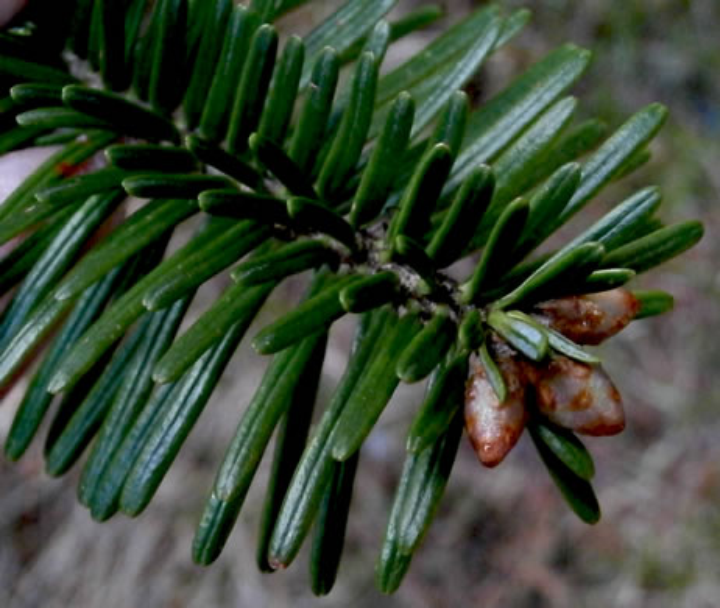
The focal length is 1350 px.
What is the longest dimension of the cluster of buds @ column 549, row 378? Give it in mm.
16 millimeters.
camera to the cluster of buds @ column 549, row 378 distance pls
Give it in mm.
99 millimeters.
